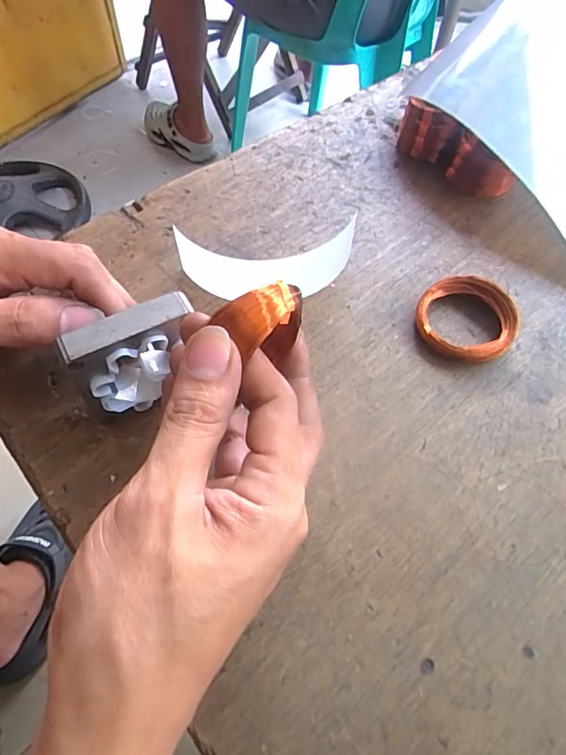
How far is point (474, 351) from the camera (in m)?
0.257
